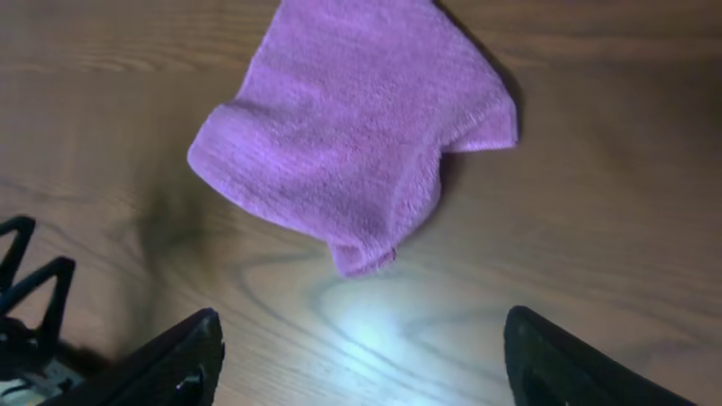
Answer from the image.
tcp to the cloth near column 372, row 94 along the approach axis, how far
Around 26.9 centimetres to go.
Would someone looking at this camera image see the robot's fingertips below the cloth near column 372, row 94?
Yes.
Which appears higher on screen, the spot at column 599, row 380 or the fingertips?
The fingertips are higher in the photo.
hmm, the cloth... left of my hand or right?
I'd say right.
